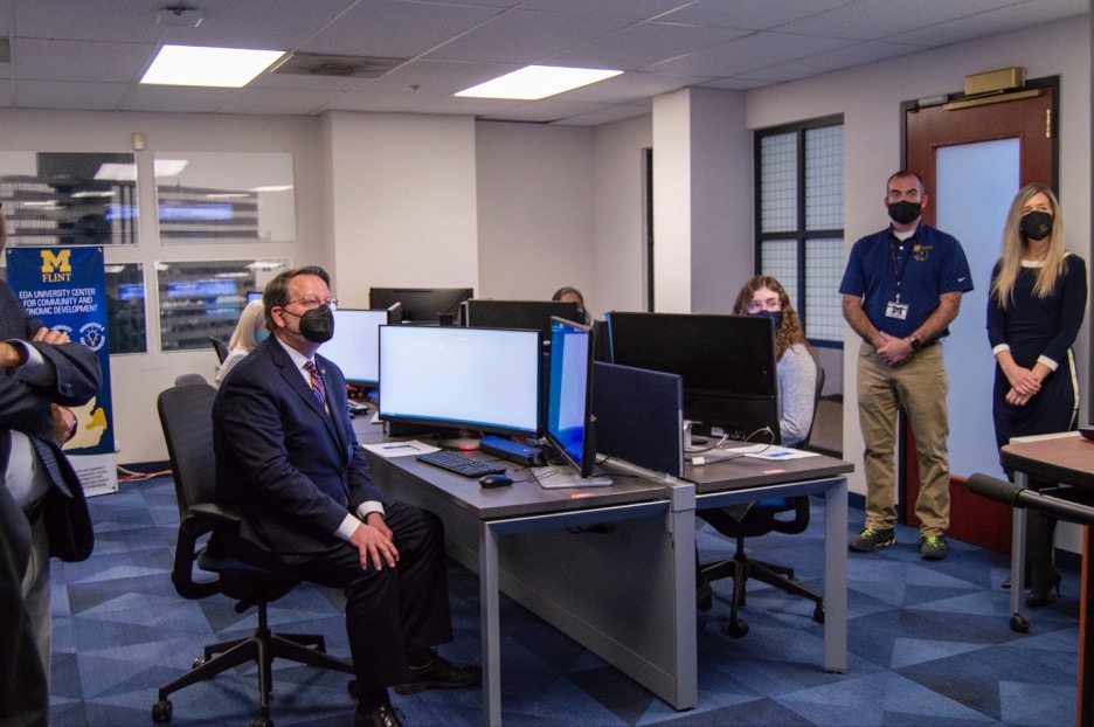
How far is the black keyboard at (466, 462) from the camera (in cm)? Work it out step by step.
Edges: (423, 454), (498, 474)
Physical size ≈ 24.7 cm
Apparent size = √((498 − 423)² + (474 − 454)²) = 78 px
Focal length ≈ 1020 px
Distance = focal length × physical size / apparent size = 1020 × 24.7 / 78 = 323.0 cm
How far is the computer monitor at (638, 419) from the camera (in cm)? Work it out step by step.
Edges: (643, 368), (644, 468)
Physical size ≈ 30.0 cm
Apparent size = √((644 − 643)² + (468 − 368)²) = 100 px
Distance = focal length × physical size / apparent size = 1020 × 30.0 / 100 = 306.0 cm
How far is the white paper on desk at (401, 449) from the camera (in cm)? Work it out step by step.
Edges: (368, 451), (437, 447)
Physical size ≈ 24.4 cm
Apparent size = √((437 − 368)² + (451 − 447)²) = 69 px
Distance = focal length × physical size / apparent size = 1020 × 24.4 / 69 = 360.7 cm
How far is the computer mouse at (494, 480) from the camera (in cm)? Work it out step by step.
Edges: (479, 483), (513, 479)
Physical size ≈ 9.9 cm
Apparent size = √((513 − 479)² + (483 − 479)²) = 34 px
Distance = focal length × physical size / apparent size = 1020 × 9.9 / 34 = 297.0 cm
